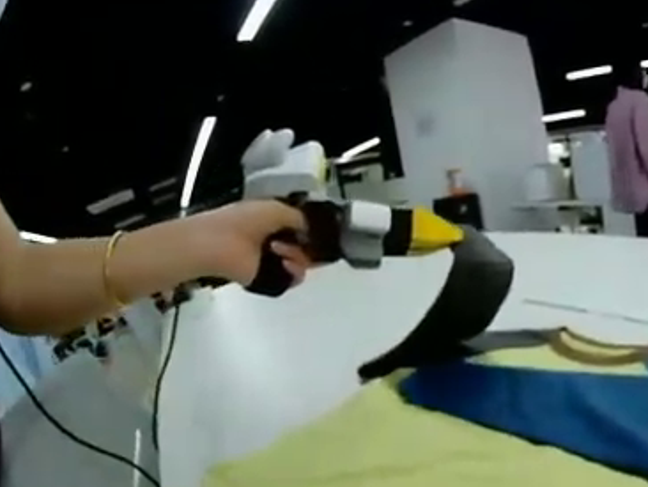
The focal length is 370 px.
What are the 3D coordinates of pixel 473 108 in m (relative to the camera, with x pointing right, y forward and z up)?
(1.133, 2.844, 1.185)

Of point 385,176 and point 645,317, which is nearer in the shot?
point 645,317

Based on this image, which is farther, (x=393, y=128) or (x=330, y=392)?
(x=393, y=128)

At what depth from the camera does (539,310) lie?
1.524ft

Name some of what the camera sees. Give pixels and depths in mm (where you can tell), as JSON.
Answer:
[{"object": "dark sleeve", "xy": [438, 332]}, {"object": "yellow collar", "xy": [588, 349], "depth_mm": 310}, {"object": "blue panel", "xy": [578, 406], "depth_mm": 229}]

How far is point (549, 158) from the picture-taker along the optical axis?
3.17 metres

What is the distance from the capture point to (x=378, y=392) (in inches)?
14.37

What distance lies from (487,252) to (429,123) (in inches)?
128.72

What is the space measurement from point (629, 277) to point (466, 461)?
0.53 meters

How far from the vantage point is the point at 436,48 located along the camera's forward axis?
3.02 m

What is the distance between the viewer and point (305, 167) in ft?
1.00

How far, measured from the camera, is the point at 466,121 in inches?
112.92

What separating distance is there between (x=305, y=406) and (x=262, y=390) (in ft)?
0.34

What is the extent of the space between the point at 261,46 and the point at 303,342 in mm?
3727

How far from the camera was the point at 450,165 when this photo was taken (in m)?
3.12

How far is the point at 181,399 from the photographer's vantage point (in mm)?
535

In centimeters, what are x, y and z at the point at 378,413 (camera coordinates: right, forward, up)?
(4.7, 32.7, -16.0)

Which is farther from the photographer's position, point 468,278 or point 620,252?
point 620,252
